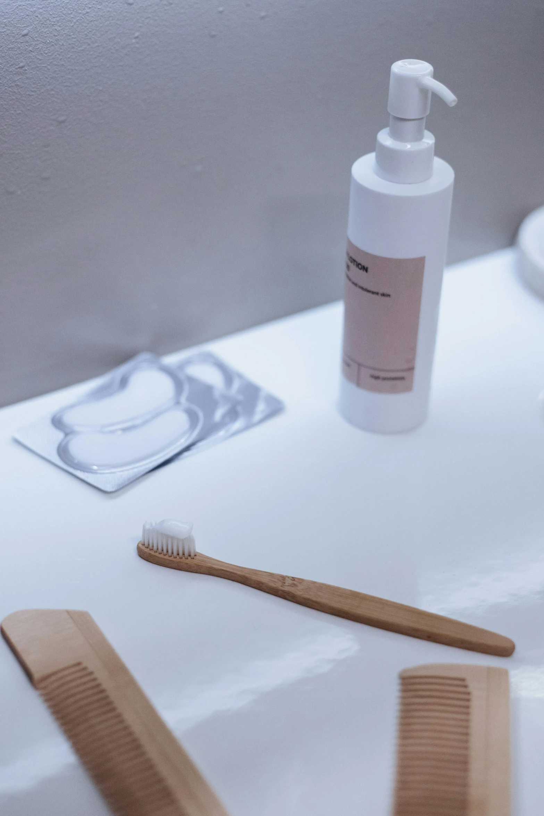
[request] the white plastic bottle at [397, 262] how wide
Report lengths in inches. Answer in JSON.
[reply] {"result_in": 1.9}
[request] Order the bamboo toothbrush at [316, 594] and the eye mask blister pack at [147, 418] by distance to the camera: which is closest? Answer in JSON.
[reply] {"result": "bamboo toothbrush"}
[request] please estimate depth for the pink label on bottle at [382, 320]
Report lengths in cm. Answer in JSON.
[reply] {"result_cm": 64.5}
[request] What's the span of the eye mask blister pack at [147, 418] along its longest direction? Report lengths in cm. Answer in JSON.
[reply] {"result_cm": 13.2}
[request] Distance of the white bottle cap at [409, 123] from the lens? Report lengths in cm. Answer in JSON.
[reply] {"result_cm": 60.9}
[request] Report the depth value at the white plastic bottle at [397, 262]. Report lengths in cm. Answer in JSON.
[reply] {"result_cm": 62.8}
